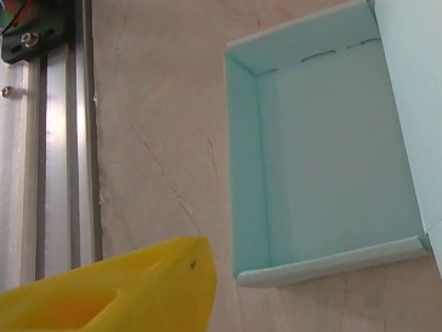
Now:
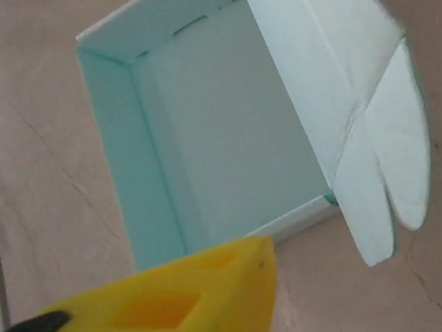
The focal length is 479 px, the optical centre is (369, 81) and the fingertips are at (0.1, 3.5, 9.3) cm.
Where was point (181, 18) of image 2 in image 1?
[312, 48]
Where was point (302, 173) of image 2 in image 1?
[398, 213]
